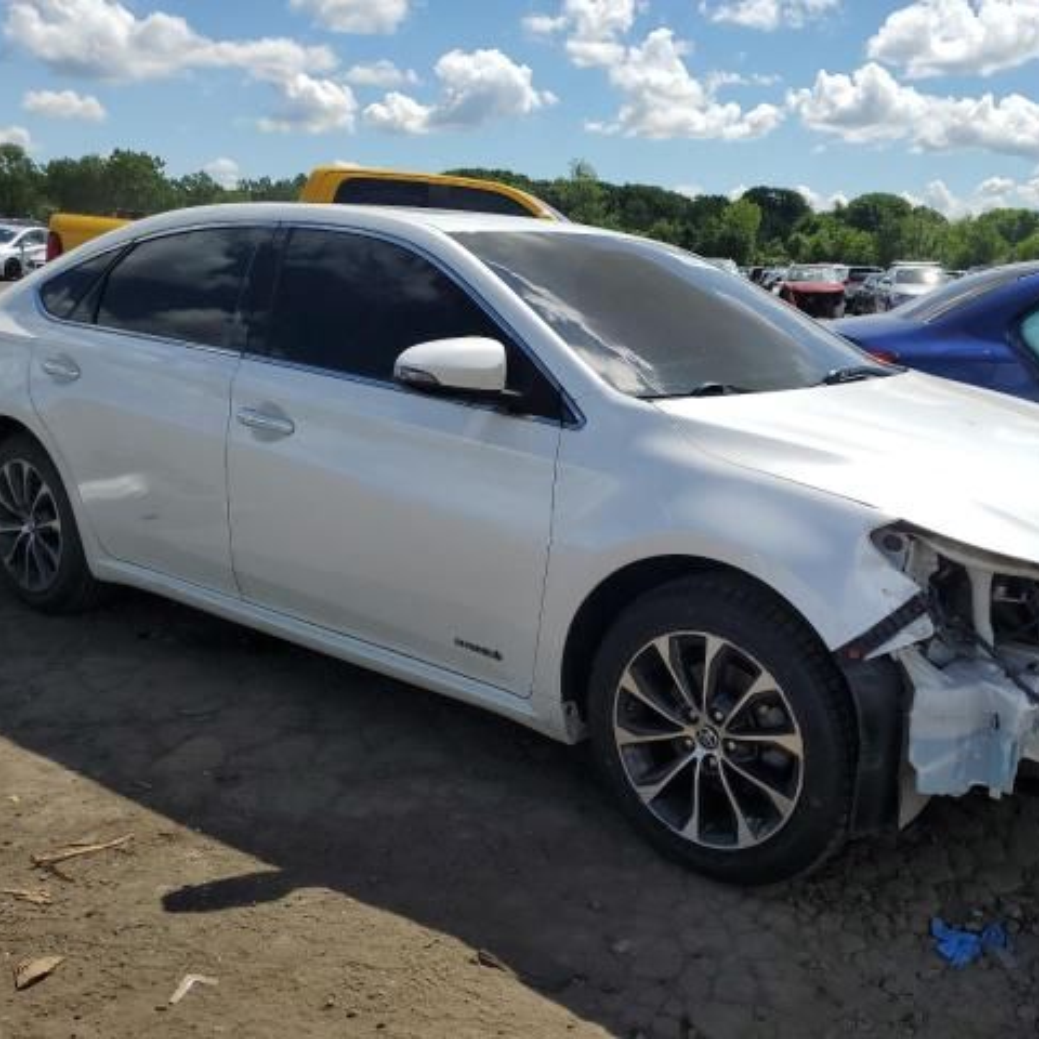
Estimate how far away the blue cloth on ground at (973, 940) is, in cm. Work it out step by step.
Endpoints: (930, 938), (1008, 943)
Actual span ≈ 18.4 cm
Apparent span = √((1008 − 930)² + (943 − 938)²) = 78 px
Focal length ≈ 1260 px
Depth = focal length × actual span / apparent span = 1260 × 18.4 / 78 = 297.2 cm
